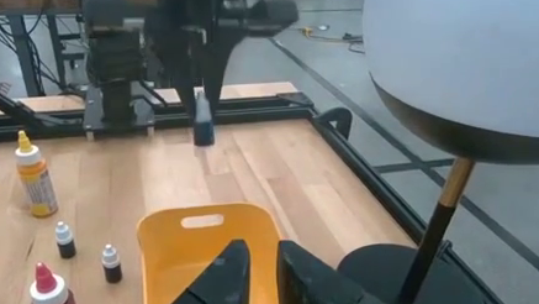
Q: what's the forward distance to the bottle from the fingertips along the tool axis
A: 257 mm
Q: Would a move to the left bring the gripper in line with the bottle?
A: yes
